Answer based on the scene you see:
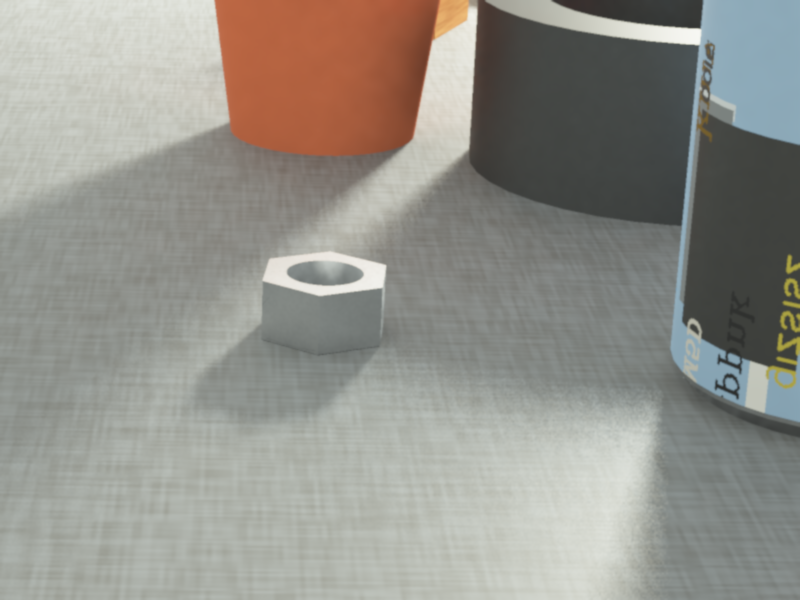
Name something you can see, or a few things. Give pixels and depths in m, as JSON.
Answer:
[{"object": "nut", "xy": [323, 303], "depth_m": 0.434}]

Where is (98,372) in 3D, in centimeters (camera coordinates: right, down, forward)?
(-6.2, 1.5, 42.4)

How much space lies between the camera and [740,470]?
392 millimetres

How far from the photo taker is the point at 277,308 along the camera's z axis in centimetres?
44.0

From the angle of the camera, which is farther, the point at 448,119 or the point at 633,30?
the point at 448,119

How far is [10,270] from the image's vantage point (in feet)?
1.577

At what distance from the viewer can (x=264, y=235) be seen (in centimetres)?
51.4

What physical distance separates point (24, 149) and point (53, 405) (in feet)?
0.609

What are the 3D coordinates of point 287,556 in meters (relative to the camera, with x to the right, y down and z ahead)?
(-0.019, 0.043, 0.350)

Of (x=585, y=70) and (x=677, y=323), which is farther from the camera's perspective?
(x=585, y=70)

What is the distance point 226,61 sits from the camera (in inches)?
23.27

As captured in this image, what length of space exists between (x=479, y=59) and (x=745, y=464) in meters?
0.206

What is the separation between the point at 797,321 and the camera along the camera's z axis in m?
0.397

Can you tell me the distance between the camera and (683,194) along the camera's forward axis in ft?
1.752

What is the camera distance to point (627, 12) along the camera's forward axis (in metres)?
0.612

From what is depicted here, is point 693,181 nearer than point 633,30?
Yes

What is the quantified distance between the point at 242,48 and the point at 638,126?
0.120m

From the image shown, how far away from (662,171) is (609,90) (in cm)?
2.5
